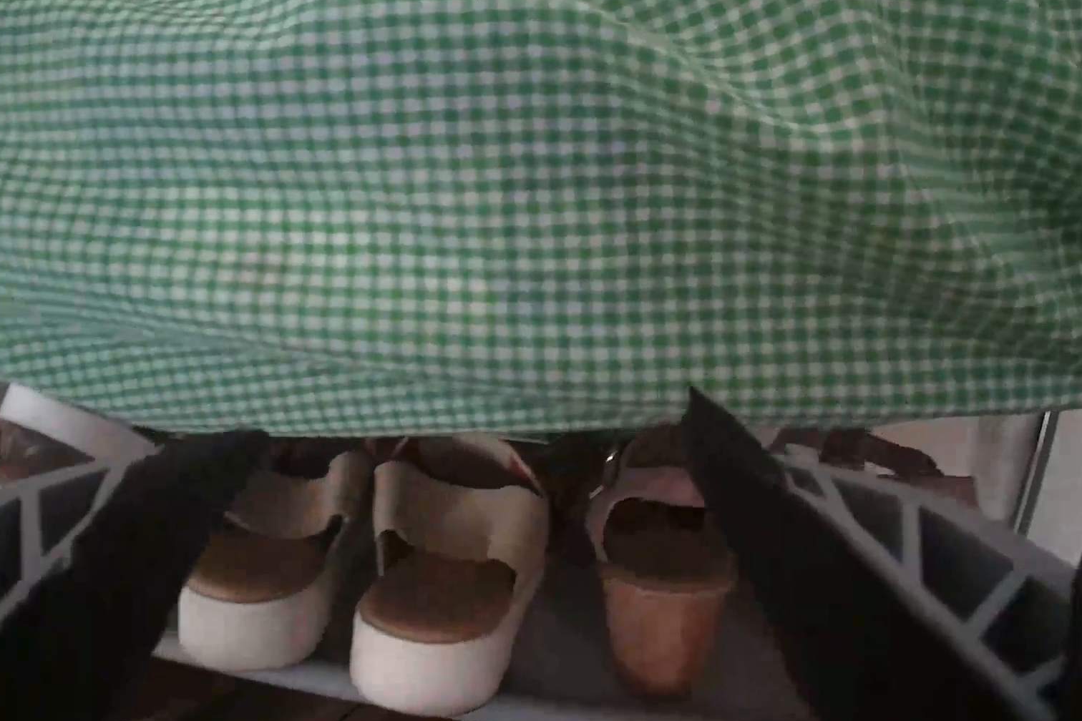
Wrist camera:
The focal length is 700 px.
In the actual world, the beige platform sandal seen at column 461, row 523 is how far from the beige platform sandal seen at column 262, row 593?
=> Approximately 9.7 cm.
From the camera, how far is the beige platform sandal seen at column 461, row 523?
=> Approximately 33.1 cm.
